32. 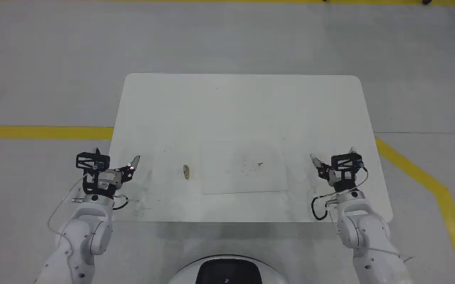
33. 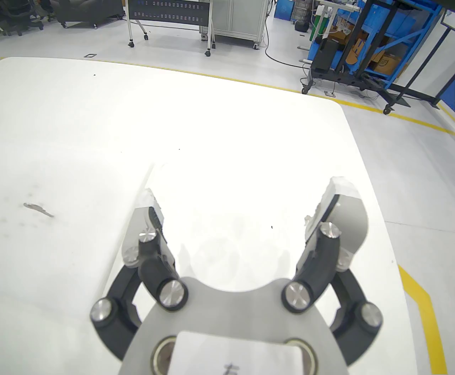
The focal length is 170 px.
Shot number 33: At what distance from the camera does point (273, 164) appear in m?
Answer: 0.268 m
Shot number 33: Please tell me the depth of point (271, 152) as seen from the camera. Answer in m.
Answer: 0.282 m
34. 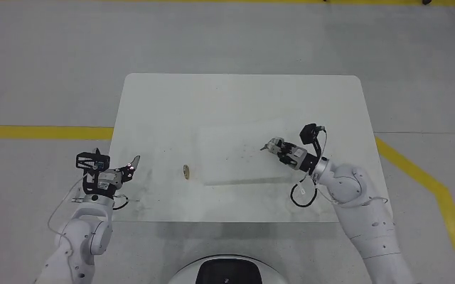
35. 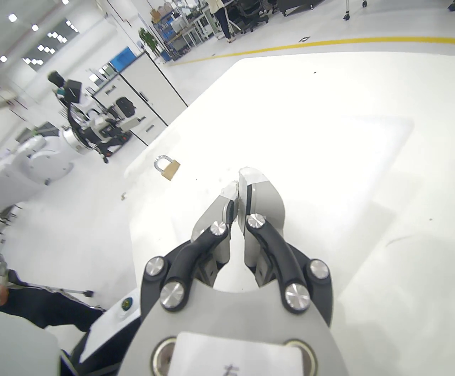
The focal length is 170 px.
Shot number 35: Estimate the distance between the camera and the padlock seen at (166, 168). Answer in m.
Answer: 0.380 m
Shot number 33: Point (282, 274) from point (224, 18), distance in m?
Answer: 3.427 m
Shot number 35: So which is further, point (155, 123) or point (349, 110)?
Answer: point (155, 123)
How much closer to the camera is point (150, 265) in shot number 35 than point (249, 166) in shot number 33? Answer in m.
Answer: 0.193 m
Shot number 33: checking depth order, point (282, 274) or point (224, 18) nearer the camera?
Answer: point (282, 274)
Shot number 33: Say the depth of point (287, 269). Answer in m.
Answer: 0.186 m
